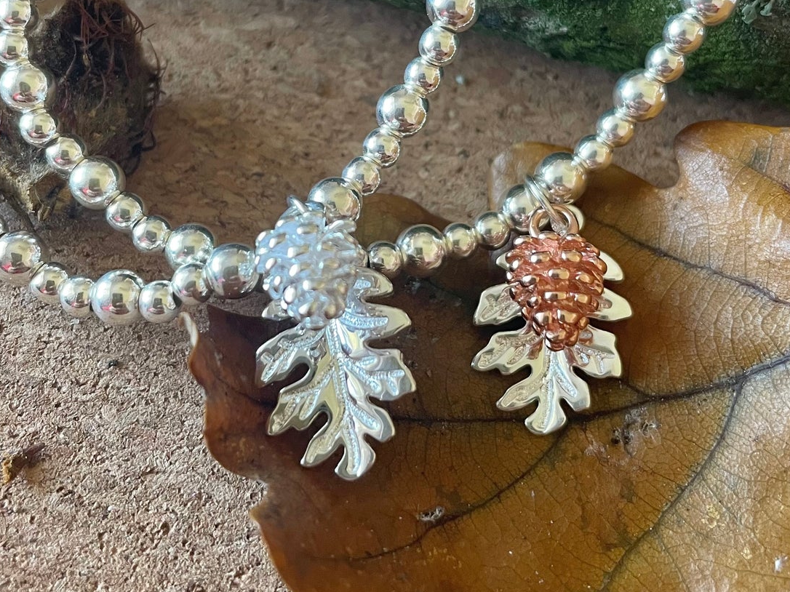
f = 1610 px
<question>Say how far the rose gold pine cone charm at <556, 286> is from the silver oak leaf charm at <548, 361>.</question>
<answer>I'd say 0.6 centimeters.</answer>
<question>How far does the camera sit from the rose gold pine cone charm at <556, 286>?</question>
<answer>Roughly 12.8 centimeters.</answer>
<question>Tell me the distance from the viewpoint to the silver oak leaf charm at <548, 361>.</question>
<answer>That's 12.7 centimeters.</answer>
